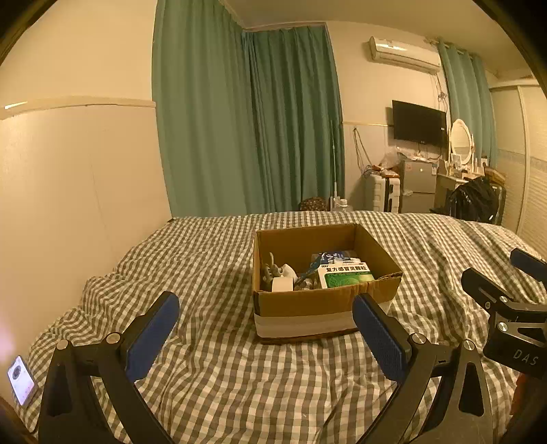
[request] Give me the range from the camera to the point at (x=139, y=336). A rough figure will do. Reply in plain English.
[reply] The distance from the camera to the point at (x=139, y=336) is 6 cm.
[request] In this picture, how far from the camera is the point at (x=300, y=345)? A rough figure will do. Reply in plain English.
[reply] The distance between the camera and the point at (x=300, y=345) comes out to 29 cm.
[request] In terms of distance to the camera, which is greater: the point at (x=280, y=76) or the point at (x=191, y=199)? Reply in plain English.
[reply] Depth comparison of the point at (x=280, y=76) and the point at (x=191, y=199): the farther is the point at (x=280, y=76).
[request] Give the depth of the point at (x=380, y=100) relative to the camera. A rough figure will do. Reply in plain English.
[reply] From the lens, the point at (x=380, y=100) is about 167 cm away.
[request] From the viewpoint of this shot, is the point at (x=244, y=155) under 240 cm away?
[reply] yes
[request] The point at (x=191, y=199) from the point at (x=300, y=345), distance? A rough figure will do. Reply in plain English.
[reply] In the real scene, the point at (x=191, y=199) and the point at (x=300, y=345) are separated by 97 cm, point to point.
[request] Camera distance of the point at (x=131, y=111)? A rough figure will do. Reply in plain English.
[reply] The depth at the point at (x=131, y=111) is 52 cm.
[request] what's the real distance the point at (x=139, y=336) to the point at (x=280, y=76)
A rough figure will do. Reply in plain English.
[reply] The direct distance between the point at (x=139, y=336) and the point at (x=280, y=76) works out to 257 cm.
